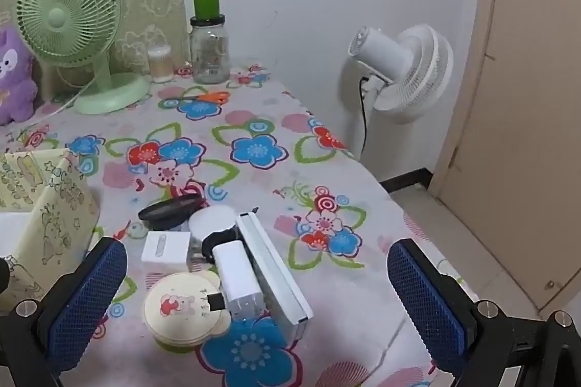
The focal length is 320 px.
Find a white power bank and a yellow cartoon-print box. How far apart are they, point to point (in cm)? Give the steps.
White power bank: pixel (237, 274), depth ≈ 23.5 cm
Yellow cartoon-print box: pixel (55, 225), depth ≈ 23.7 cm
Offset across the image ≈ 17.0 cm
Depth offset = 23.7 - 23.5 = 0.2 cm
Distance = √(offset across the image² + depth offset²) = √(17.0² + 0.2²) = 17.0 cm
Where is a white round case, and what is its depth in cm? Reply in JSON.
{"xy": [213, 220], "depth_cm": 31.6}
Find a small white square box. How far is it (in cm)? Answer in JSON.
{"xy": [166, 247], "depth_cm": 28.0}
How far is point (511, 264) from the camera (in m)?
0.930
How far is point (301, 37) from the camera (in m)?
0.810
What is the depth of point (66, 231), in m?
0.257
